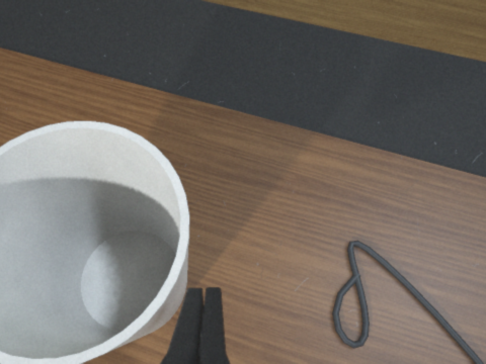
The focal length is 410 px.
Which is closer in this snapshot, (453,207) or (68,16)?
(453,207)

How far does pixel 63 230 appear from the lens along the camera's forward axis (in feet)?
0.67

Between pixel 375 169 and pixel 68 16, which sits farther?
pixel 68 16

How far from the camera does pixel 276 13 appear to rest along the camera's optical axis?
1.29m

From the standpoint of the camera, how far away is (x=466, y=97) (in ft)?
0.92

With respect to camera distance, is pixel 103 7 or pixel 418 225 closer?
pixel 418 225

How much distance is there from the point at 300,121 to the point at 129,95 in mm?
117

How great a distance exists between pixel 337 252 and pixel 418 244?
0.05 metres

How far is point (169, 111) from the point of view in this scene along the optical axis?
0.28 metres

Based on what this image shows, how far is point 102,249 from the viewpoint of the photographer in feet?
0.77

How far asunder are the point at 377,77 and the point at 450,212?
0.10 m

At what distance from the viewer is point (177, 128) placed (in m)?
0.27

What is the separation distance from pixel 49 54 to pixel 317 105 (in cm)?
19.5

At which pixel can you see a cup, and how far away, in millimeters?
(63, 246), 208 millimeters

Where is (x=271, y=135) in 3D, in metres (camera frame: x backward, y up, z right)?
(-0.267, 0.030, 0.018)

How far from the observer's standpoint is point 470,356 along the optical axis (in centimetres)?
21.3

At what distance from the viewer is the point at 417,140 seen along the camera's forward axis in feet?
0.88

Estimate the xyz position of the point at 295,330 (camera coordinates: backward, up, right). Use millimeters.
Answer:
(-221, -79, 28)
